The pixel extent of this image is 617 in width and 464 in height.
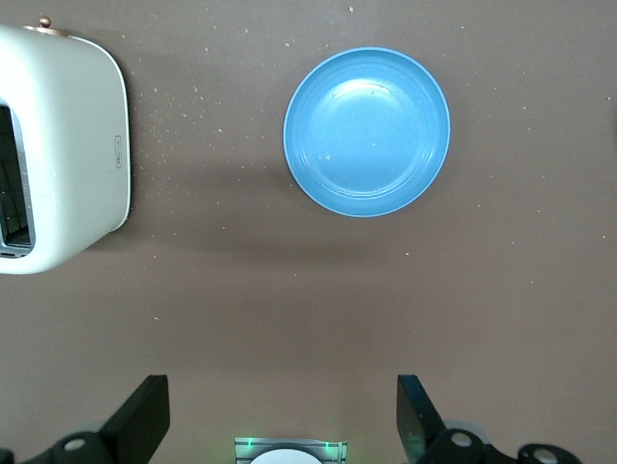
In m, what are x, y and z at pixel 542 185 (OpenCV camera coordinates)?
(0.311, -0.062, 0.510)

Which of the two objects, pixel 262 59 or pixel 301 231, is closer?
pixel 262 59

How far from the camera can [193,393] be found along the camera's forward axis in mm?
629

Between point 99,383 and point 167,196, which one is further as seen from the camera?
point 99,383

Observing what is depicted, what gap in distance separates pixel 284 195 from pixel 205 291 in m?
0.186

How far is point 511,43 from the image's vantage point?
45.0 centimetres

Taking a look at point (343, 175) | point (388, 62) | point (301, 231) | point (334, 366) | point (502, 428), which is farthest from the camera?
point (502, 428)

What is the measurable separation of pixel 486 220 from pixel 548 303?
174mm

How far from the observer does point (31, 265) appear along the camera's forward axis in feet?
1.201

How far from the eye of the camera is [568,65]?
0.459 meters

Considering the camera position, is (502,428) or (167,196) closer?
(167,196)

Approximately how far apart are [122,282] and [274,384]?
0.283 metres

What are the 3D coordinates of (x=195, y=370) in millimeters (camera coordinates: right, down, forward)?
(-181, 221, 613)

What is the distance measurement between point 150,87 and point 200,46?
0.078 meters

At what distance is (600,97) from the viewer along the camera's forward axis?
1.547ft

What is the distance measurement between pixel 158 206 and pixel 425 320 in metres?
0.418

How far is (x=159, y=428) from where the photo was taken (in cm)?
14.1

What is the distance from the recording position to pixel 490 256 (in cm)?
54.4

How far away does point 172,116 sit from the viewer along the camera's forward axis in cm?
47.6

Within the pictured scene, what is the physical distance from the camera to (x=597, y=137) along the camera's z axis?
0.488 m

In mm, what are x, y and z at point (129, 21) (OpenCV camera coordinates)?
(-204, -240, 439)

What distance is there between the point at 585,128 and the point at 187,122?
50.0 cm

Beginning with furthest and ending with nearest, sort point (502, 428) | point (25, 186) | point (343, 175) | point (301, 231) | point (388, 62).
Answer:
1. point (502, 428)
2. point (301, 231)
3. point (343, 175)
4. point (388, 62)
5. point (25, 186)
